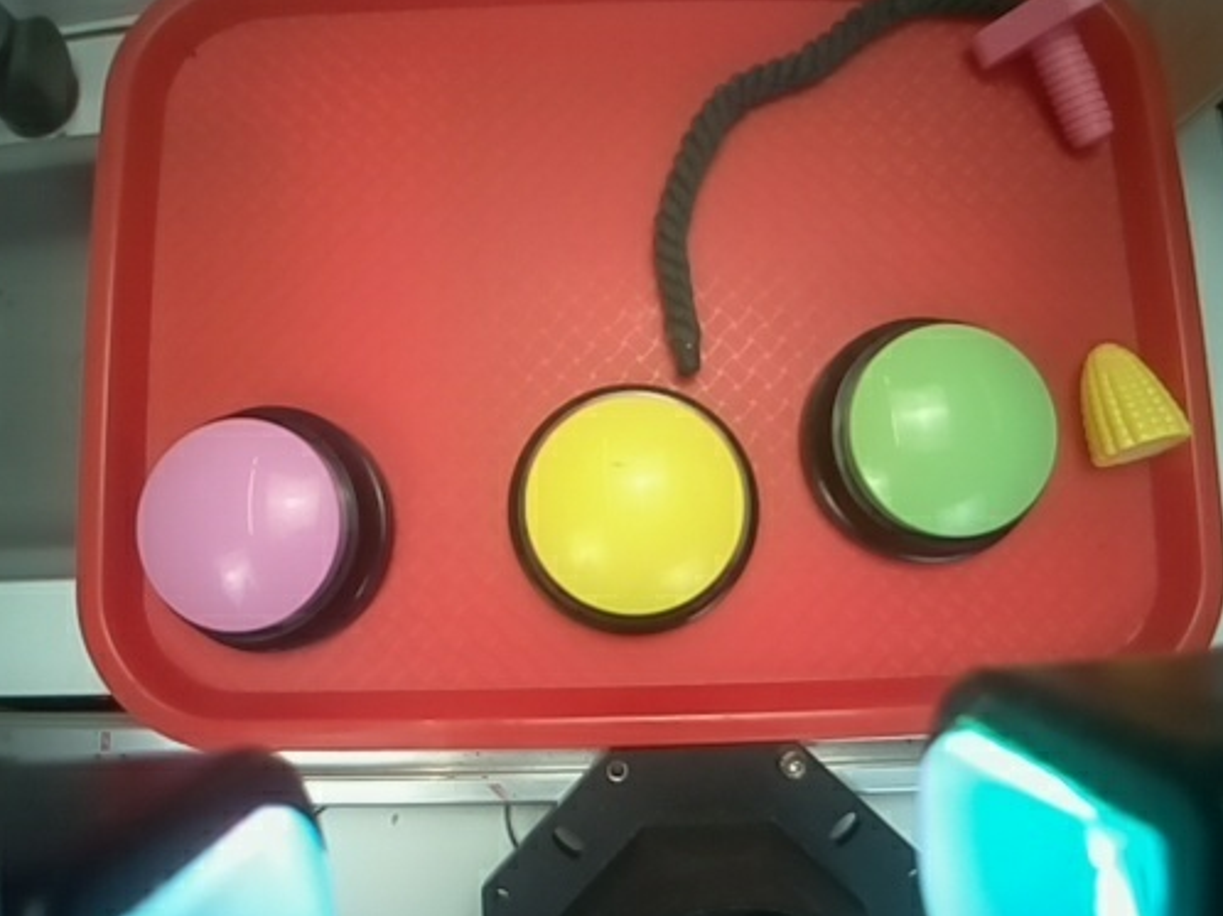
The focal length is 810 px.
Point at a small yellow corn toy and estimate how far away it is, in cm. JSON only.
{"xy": [1130, 406], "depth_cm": 27.3}
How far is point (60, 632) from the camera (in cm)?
28.5
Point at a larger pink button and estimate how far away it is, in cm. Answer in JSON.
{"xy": [246, 524], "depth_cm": 24.7}
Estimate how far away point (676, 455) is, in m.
0.25
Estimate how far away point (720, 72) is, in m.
0.30
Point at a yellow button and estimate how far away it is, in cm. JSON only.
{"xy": [632, 504], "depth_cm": 25.2}
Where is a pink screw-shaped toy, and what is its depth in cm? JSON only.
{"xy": [1057, 42], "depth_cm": 29.4}
